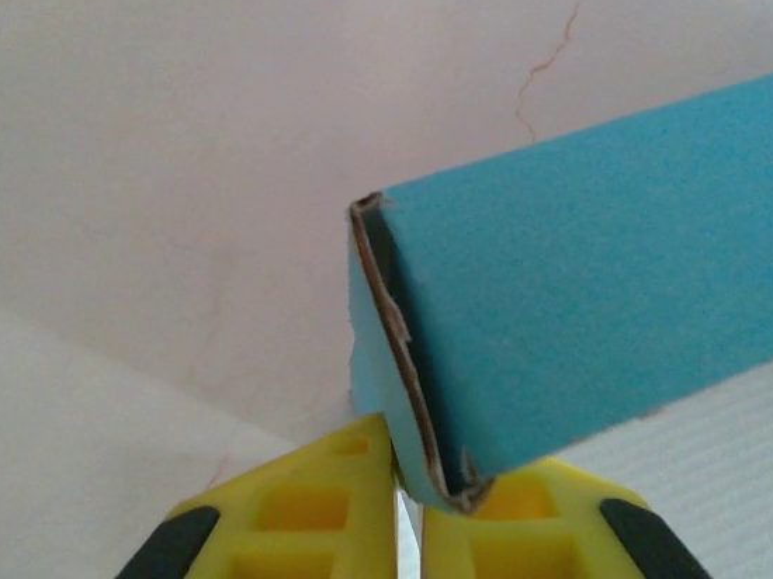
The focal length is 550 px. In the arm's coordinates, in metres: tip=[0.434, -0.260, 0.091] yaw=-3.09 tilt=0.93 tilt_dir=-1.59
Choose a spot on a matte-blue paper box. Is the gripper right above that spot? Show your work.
Matte-blue paper box: pixel (610, 284)
Spot straight below the gripper: (409, 446)
Error right in the picture ≈ 0.014 m
Error up in the picture ≈ 0.008 m
Picture right, in the arm's axes = (cos(yaw), sin(yaw)) = (cos(-3.09), sin(-3.09)) = (-0.999, -0.052)
Picture up, in the arm's axes = (-sin(yaw), cos(yaw)) = (0.052, -0.999)
Move = error right × picture right + error up × picture up = 0.014 × (-0.999, -0.052) + 0.008 × (0.052, -0.999) = (-0.014, -0.009) m
Target = tip + move = (0.434, -0.260) + (-0.014, -0.009) = (0.420, -0.269) m
Distance to move = √((-0.014)² + (-0.009)²) = 0.017 m
Lined up (within 0.02 m)? 0.017 < 0.02, so yes
